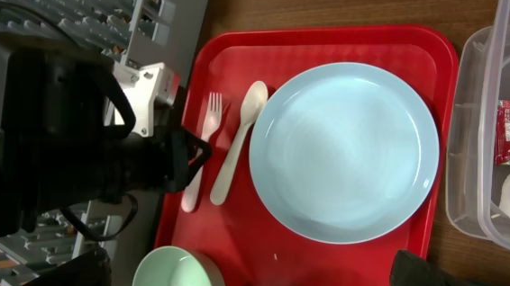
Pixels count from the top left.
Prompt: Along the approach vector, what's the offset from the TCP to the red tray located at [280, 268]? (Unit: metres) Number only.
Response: 0.168

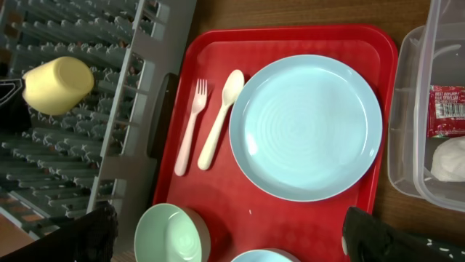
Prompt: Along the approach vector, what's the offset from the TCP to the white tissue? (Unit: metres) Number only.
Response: 0.114

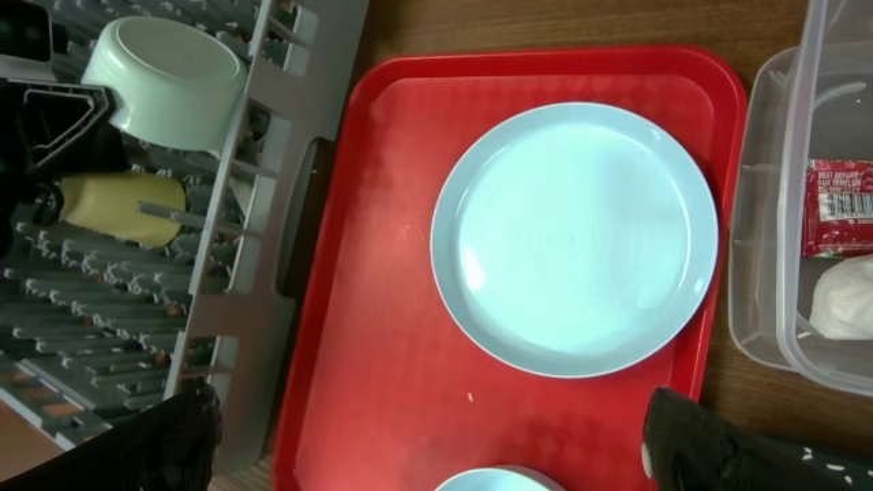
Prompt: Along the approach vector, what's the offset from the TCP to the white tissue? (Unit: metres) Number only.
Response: 0.112

